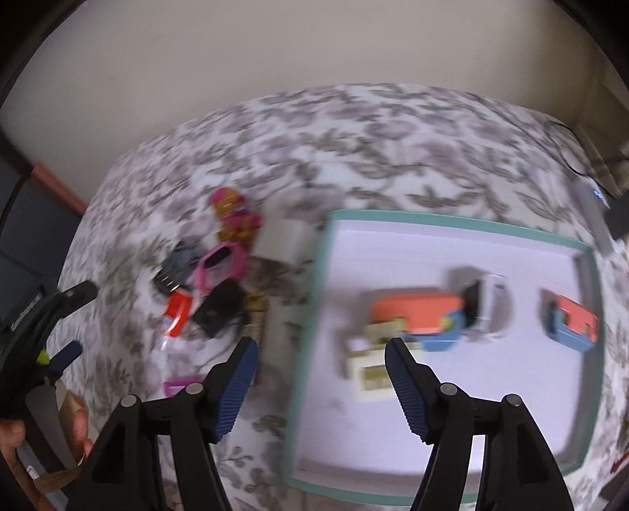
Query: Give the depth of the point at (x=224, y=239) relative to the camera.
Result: The z-distance from the camera to the point at (x=224, y=239) is 25.8 cm.
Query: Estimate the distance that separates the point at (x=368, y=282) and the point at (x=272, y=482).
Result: The point at (x=272, y=482) lies at a distance from the point at (x=368, y=282) of about 20.7 cm.
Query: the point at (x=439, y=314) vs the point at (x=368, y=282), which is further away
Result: Of the point at (x=439, y=314) and the point at (x=368, y=282), the one with the larger depth is the point at (x=368, y=282).
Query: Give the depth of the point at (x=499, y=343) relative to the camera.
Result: From the viewpoint of this photo, the point at (x=499, y=343) is 15.8 cm away.
